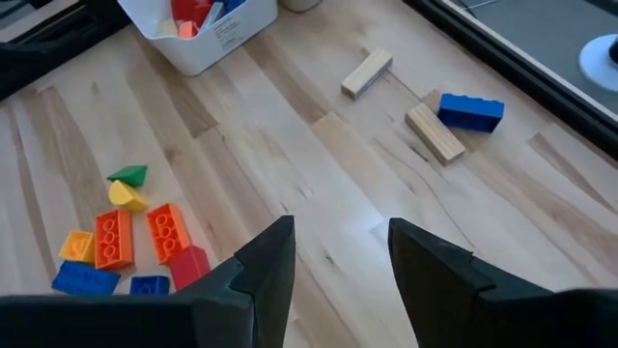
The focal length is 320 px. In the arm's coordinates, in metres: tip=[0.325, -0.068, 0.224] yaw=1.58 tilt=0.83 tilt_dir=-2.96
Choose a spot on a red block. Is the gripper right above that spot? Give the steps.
Red block: pixel (187, 264)
Where the gripper would land: (366, 294)
Error right in the image: about -0.178 m
Error up in the image: about 0.029 m
Image right, in the arm's axes = (cos(yaw), sin(yaw)) = (cos(1.58), sin(1.58)) = (-0.009, 1.000)
Image up, in the arm's axes = (-sin(yaw), cos(yaw)) = (-1.000, -0.009)
Move = error right * image right + error up * image up = -0.178 * (-0.009, 1.000) + 0.029 * (-1.000, -0.009) = (-0.027, -0.178) m
New position = tip + move = (0.325, -0.068) + (-0.027, -0.178) = (0.298, -0.246) m
Length of the move = sqrt((-0.027)^2 + (-0.178)^2) = 0.180 m
Lined up (within 0.02 m)? 0.180 >= 0.02, so no
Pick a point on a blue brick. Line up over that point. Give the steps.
Blue brick: pixel (80, 279)
Where the gripper would land: (366, 294)
Error right in the image: about -0.308 m
Error up in the image: about 0.016 m
Image right, in the arm's axes = (cos(yaw), sin(yaw)) = (cos(1.58), sin(1.58)) = (-0.009, 1.000)
Image up, in the arm's axes = (-sin(yaw), cos(yaw)) = (-1.000, -0.009)
Move = error right * image right + error up * image up = -0.308 * (-0.009, 1.000) + 0.016 * (-1.000, -0.009) = (-0.013, -0.308) m
New position = tip + move = (0.325, -0.068) + (-0.013, -0.308) = (0.312, -0.376) m
Length of the move = sqrt((-0.013)^2 + (-0.308)^2) = 0.308 m
Lined up before the move (within 0.02 m)? 0.308 >= 0.02, so no
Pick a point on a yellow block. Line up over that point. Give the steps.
Yellow block: pixel (126, 197)
Where the gripper would land: (366, 294)
Error right in the image: about -0.268 m
Error up in the image: about 0.105 m
Image right, in the arm's axes = (cos(yaw), sin(yaw)) = (cos(1.58), sin(1.58)) = (-0.009, 1.000)
Image up, in the arm's axes = (-sin(yaw), cos(yaw)) = (-1.000, -0.009)
Move = error right * image right + error up * image up = -0.268 * (-0.009, 1.000) + 0.105 * (-1.000, -0.009) = (-0.103, -0.269) m
New position = tip + move = (0.325, -0.068) + (-0.103, -0.269) = (0.222, -0.337) m
Length of the move = sqrt((-0.103)^2 + (-0.269)^2) = 0.288 m
Lined up before the move (within 0.02 m)? 0.288 >= 0.02, so no
